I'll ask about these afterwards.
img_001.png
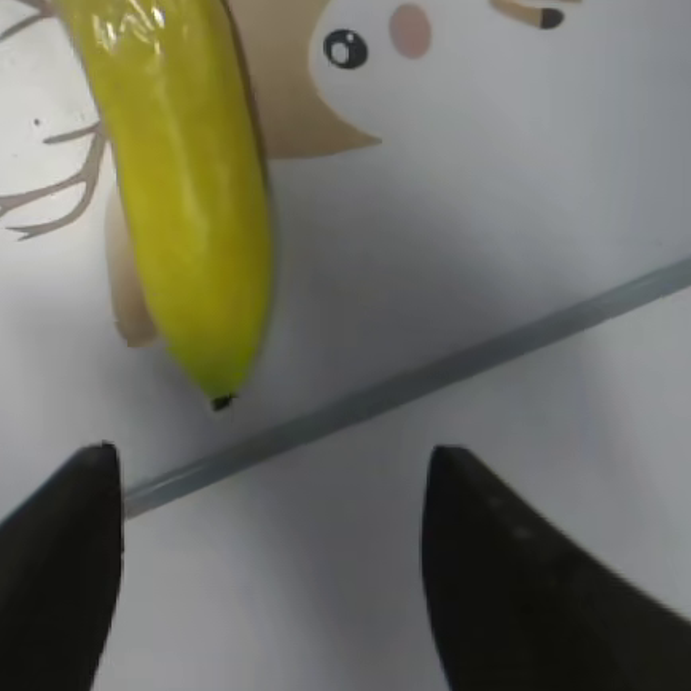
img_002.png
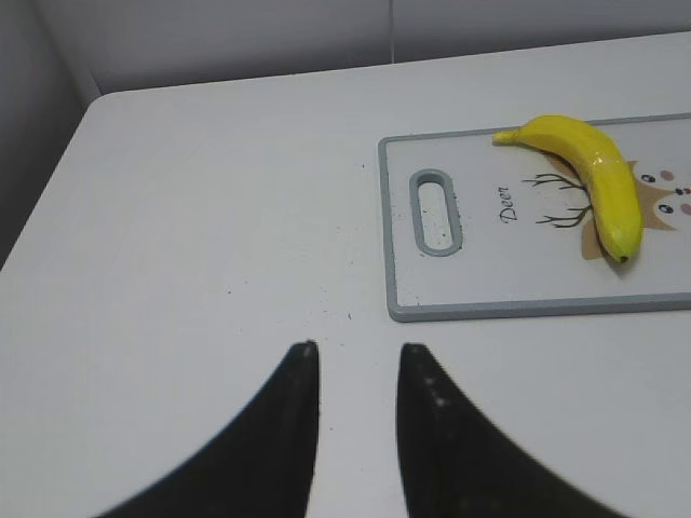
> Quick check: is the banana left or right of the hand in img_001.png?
Left
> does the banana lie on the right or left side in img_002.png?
Right
